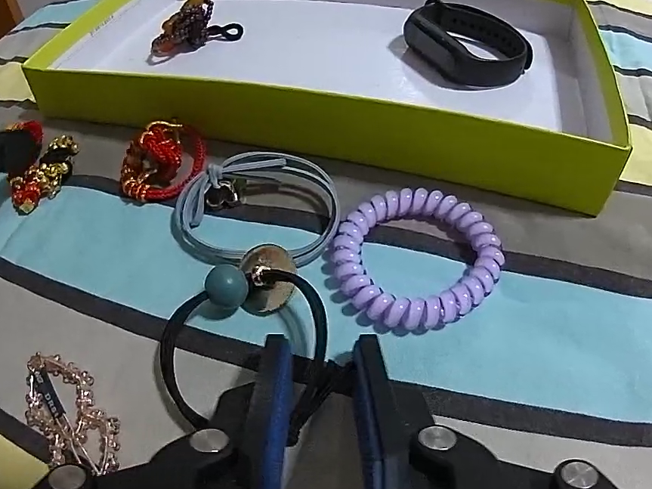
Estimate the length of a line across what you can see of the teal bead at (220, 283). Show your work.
Physical size ≈ 1.3 cm
Edges: (206, 276), (247, 296)
Size in pixels = √((247 − 206)² + (296 − 276)²) = 46 px
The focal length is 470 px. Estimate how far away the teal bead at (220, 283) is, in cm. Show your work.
Distance = focal length × physical size ÷ size in pixels = 470 × 1.3 ÷ 46 = 13.3 cm
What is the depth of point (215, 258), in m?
0.152
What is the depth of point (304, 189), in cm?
16.7
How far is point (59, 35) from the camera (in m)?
0.214
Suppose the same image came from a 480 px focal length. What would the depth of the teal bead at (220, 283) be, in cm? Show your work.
Distance = focal length × physical size ÷ size in pixels = 480 × 1.3 ÷ 46 = 13.6 cm
